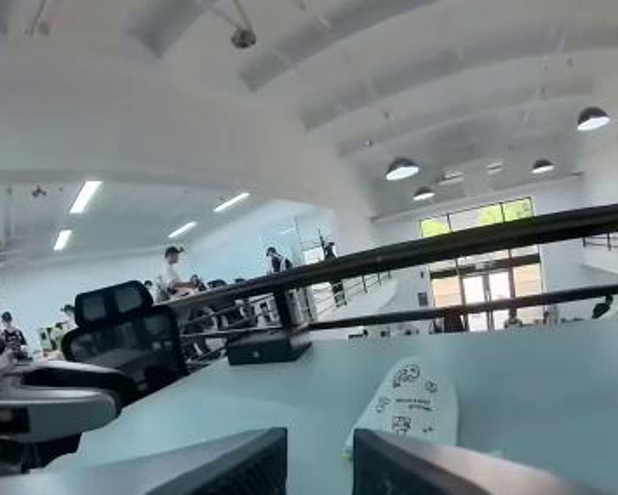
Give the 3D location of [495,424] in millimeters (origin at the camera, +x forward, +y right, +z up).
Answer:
(255, 253, -227)

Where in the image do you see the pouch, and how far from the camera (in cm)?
(409, 400), 29.9 cm

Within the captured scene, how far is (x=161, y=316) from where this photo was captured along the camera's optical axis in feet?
3.747

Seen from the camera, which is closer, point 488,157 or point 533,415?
point 533,415

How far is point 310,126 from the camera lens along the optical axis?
508.1 centimetres

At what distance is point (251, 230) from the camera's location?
6.144 meters

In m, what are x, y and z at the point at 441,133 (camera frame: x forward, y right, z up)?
(5.552, 2.951, 2.682)

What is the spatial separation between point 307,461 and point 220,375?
1.663 feet

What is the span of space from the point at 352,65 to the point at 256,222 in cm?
374.0

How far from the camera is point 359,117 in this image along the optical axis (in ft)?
16.537

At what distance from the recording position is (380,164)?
661.1 cm

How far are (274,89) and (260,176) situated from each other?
1488 millimetres

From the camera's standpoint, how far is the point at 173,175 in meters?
2.746

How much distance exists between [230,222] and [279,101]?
2.986 meters

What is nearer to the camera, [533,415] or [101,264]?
[533,415]

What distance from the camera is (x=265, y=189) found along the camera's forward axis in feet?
13.331

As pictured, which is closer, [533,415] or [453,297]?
[533,415]

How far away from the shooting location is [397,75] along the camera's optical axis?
4.187m
